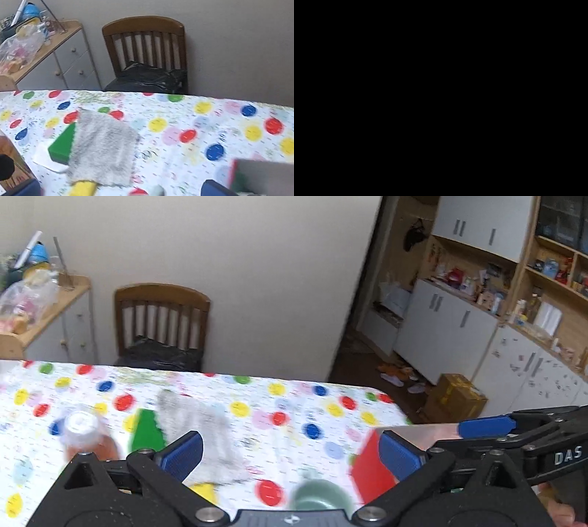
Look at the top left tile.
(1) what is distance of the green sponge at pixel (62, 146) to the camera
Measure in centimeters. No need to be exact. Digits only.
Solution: 52
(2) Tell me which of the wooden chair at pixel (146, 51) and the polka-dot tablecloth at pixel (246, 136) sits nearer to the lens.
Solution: polka-dot tablecloth
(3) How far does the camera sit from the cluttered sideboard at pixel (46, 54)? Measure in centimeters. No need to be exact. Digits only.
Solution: 108
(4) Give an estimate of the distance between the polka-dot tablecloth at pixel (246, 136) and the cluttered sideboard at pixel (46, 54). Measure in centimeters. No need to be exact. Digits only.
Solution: 92
